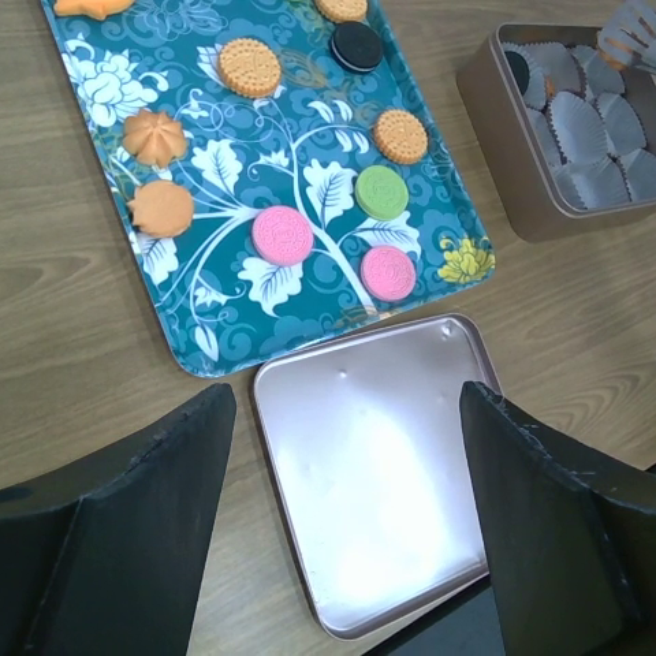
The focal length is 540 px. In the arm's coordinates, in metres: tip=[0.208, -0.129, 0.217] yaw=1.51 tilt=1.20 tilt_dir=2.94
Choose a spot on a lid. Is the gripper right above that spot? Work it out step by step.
Lid: pixel (375, 520)
Where the gripper would land: (234, 451)
Gap right in the image ≈ 0.097 m
Gap up in the image ≈ -0.043 m
Image right, in the arm's axes = (cos(yaw), sin(yaw)) = (cos(1.51), sin(1.51)) = (0.061, 0.998)
Image up, in the arm's axes = (-sin(yaw), cos(yaw)) = (-0.998, 0.061)
Move = gap right × image right + gap up × image up = 0.097 × (0.061, 0.998) + (-0.043) × (-0.998, 0.061) = (0.049, 0.094) m
Target = tip + move = (0.208, -0.129) + (0.049, 0.094) = (0.257, -0.035) m
Length of the move = √(0.049² + 0.094²) = 0.106 m
Lined up (within 0.02 m)? 0.106 ≥ 0.02, so no
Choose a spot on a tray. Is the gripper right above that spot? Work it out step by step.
Tray: pixel (306, 304)
Where the gripper would land: (234, 451)
Gap right in the image ≈ 0.044 m
Gap up in the image ≈ 0.104 m
Image right, in the arm's axes = (cos(yaw), sin(yaw)) = (cos(1.51), sin(1.51)) = (0.061, 0.998)
Image up, in the arm's axes = (-sin(yaw), cos(yaw)) = (-0.998, 0.061)
Move = gap right × image right + gap up × image up = 0.044 × (0.061, 0.998) + 0.104 × (-0.998, 0.061) = (-0.101, 0.050) m
Target = tip + move = (0.208, -0.129) + (-0.101, 0.050) = (0.107, -0.079) m
Length of the move = √((-0.101)² + 0.050²) = 0.113 m
Lined up (within 0.02 m)? 0.113 ≥ 0.02, so no
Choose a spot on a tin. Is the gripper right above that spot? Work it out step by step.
Tin: pixel (510, 151)
Where the gripper would land: (234, 451)
Gap right in the image ≈ 0.214 m
Gap up in the image ≈ 0.255 m
Image right, in the arm's axes = (cos(yaw), sin(yaw)) = (cos(1.51), sin(1.51)) = (0.061, 0.998)
Image up, in the arm's axes = (-sin(yaw), cos(yaw)) = (-0.998, 0.061)
Move = gap right × image right + gap up × image up = 0.214 × (0.061, 0.998) + 0.255 × (-0.998, 0.061) = (-0.241, 0.229) m
Target = tip + move = (0.208, -0.129) + (-0.241, 0.229) = (-0.033, 0.100) m
Length of the move = √((-0.241)² + 0.229²) = 0.332 m
Lined up (within 0.02 m)? 0.332 ≥ 0.02, so no
